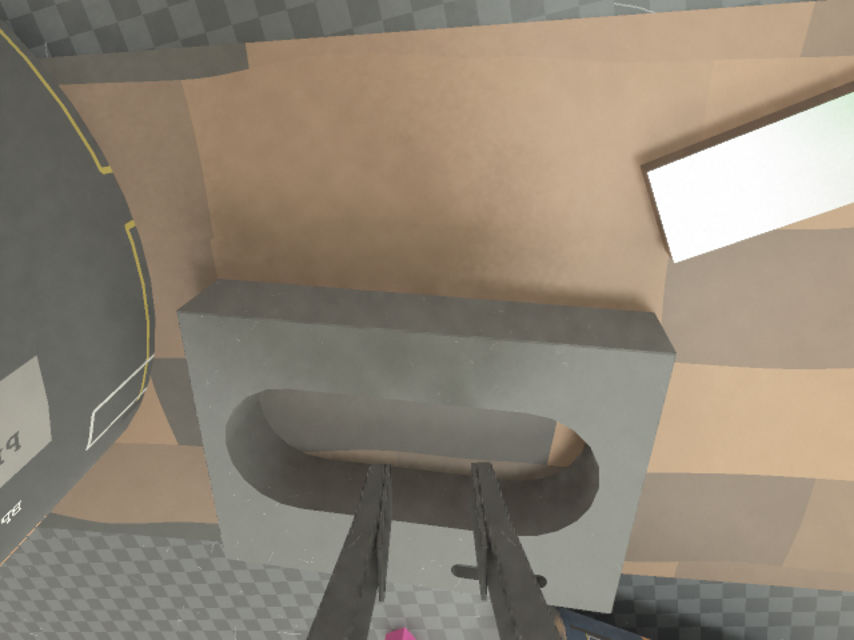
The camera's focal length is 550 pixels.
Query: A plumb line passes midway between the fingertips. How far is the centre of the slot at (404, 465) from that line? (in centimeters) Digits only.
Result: 1.9
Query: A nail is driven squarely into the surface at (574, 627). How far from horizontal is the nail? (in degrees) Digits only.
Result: 19
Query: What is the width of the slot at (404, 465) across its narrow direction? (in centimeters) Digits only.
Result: 5.2
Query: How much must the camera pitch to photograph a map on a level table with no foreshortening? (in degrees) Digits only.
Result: 27
